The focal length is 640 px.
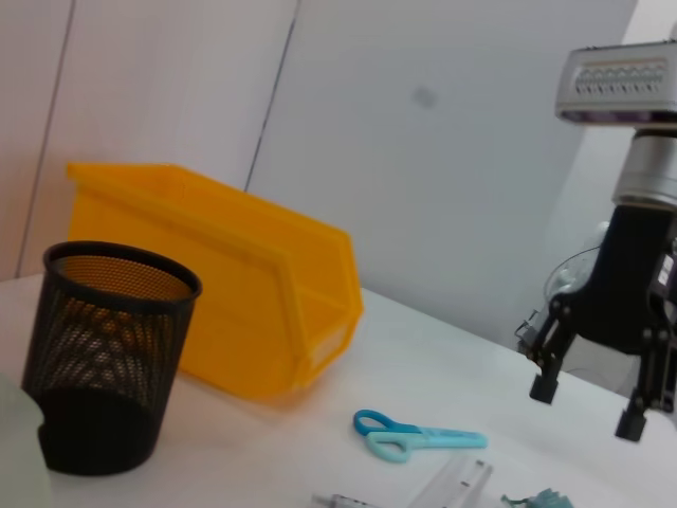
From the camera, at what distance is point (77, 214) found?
47.1 centimetres

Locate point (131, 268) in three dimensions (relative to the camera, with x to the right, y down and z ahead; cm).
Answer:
(-11.8, 0.7, 38.3)

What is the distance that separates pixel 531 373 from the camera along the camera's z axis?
72.6 centimetres

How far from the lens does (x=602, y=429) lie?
0.634 m

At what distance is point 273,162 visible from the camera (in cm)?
88.5

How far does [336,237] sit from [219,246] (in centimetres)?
13.1

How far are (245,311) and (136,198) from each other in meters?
0.109

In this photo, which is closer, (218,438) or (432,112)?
(218,438)

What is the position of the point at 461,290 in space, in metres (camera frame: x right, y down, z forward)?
(0.171, 0.045, 0.843)

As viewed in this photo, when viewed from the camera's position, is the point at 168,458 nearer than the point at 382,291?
Yes

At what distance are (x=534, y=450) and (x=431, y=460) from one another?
122mm

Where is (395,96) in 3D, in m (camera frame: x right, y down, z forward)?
(0.081, -0.203, 0.822)

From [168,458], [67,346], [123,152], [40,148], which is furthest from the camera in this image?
[123,152]

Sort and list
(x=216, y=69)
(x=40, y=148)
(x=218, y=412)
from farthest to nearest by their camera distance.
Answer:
1. (x=216, y=69)
2. (x=40, y=148)
3. (x=218, y=412)

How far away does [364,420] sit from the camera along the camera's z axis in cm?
49.0

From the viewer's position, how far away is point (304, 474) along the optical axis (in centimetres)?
39.9

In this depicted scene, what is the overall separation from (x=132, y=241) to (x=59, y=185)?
0.419ft

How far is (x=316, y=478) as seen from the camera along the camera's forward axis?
1.312 ft

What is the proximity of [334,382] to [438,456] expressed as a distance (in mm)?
108

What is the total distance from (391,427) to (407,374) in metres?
0.132

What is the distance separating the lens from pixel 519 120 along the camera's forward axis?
2.580 feet

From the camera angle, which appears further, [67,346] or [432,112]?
[432,112]

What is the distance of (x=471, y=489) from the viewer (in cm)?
43.9
